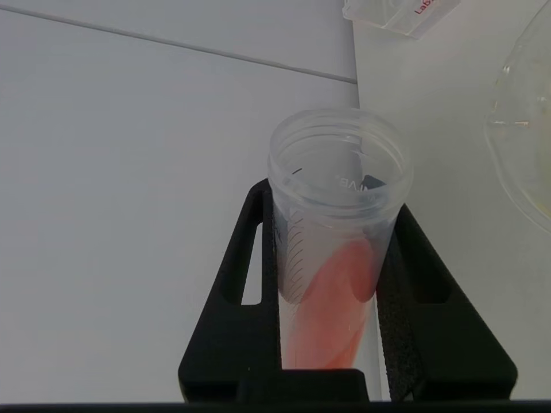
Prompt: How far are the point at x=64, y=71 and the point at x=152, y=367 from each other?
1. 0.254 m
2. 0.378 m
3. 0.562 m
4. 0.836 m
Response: 1. 0.254 m

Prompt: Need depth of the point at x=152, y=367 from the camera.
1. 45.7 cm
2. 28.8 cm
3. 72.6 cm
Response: 2. 28.8 cm

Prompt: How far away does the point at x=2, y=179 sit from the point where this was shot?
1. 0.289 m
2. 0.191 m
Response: 1. 0.289 m

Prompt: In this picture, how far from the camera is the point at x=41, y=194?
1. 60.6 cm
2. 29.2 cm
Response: 2. 29.2 cm

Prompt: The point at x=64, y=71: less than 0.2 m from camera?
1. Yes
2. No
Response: 2. No

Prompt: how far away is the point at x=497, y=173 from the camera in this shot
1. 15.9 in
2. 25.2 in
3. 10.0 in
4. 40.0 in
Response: 3. 10.0 in

